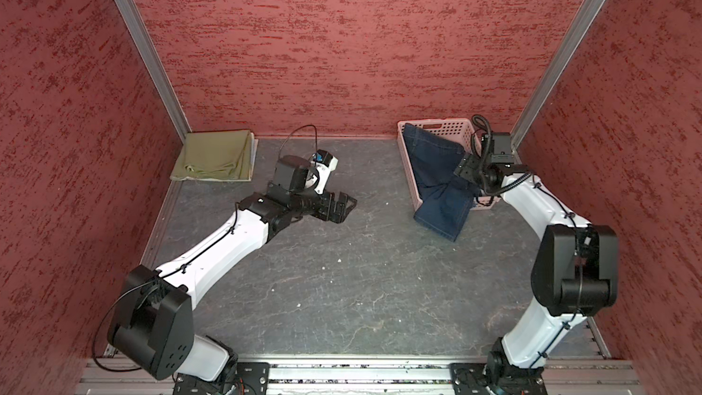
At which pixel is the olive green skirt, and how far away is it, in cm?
(219, 155), 110.4 cm
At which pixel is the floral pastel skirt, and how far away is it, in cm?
(254, 143), 121.4 cm
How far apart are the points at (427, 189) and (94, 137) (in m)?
0.861
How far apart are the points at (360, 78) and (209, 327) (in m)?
0.803
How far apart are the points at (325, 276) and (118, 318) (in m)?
0.540
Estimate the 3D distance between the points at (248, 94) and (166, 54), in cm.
26.0
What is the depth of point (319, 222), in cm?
102.1
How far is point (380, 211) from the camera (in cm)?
104.4
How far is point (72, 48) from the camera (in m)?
0.729
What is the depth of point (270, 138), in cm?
124.3
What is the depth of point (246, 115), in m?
1.193
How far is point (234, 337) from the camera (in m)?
0.814
